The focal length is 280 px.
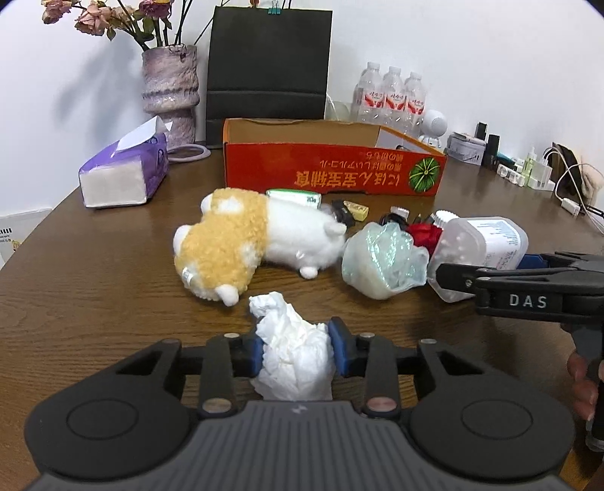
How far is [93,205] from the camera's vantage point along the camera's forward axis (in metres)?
0.305

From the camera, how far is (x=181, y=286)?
212 millimetres

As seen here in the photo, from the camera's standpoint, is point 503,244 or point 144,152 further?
point 144,152

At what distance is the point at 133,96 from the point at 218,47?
279mm

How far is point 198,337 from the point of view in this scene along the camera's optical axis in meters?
0.174

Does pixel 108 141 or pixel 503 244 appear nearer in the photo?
pixel 503 244

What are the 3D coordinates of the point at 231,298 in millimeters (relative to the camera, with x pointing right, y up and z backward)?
(-42, -28, -170)

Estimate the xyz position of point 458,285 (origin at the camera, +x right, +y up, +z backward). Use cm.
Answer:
(10.4, -2.1, -16.4)

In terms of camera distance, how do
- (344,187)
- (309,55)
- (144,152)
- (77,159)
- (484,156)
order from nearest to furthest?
(144,152), (344,187), (309,55), (77,159), (484,156)

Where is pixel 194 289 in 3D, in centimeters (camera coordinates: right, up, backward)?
(-7.0, -2.3, -17.7)

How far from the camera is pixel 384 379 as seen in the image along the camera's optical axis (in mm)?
72

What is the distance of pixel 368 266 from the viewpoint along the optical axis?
188 mm

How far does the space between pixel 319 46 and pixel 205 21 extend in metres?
0.295

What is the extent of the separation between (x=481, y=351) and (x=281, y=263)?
0.575ft

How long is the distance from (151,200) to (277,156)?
7.07 inches

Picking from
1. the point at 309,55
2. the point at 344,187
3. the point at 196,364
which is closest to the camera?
the point at 196,364

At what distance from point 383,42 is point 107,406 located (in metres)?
0.838

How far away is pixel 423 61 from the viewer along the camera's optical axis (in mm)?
608

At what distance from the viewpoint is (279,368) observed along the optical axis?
0.115m

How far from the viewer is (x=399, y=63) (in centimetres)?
60.9

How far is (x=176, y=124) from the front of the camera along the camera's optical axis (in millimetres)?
530

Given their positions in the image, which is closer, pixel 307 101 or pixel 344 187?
pixel 344 187

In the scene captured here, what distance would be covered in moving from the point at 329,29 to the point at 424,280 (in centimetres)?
55.9
